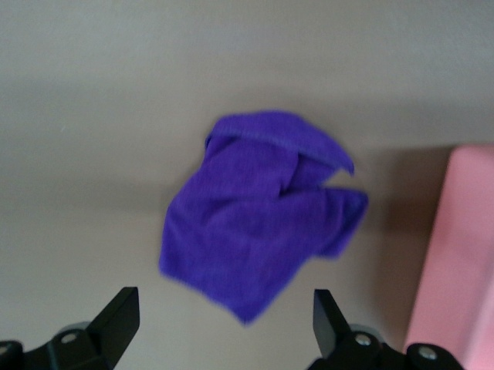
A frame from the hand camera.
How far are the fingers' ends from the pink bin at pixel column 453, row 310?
about 225 millimeters

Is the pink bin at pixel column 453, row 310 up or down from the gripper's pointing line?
down

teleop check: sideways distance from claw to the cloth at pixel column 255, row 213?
18 millimeters to the right

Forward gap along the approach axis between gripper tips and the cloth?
about 118 millimeters

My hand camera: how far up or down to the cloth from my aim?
20 millimeters up

